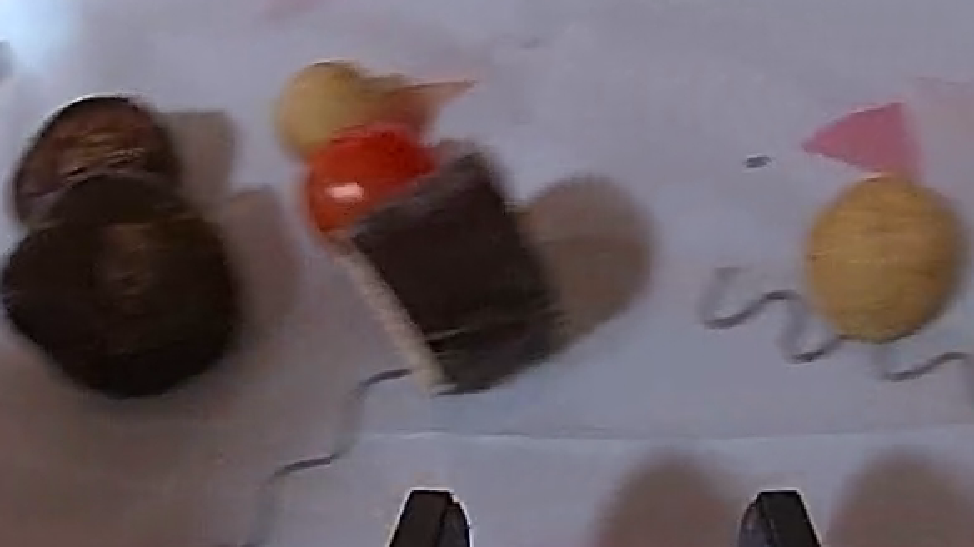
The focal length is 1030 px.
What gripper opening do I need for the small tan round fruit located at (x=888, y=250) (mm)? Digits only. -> 28
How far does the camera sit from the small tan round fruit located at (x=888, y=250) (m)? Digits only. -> 0.164
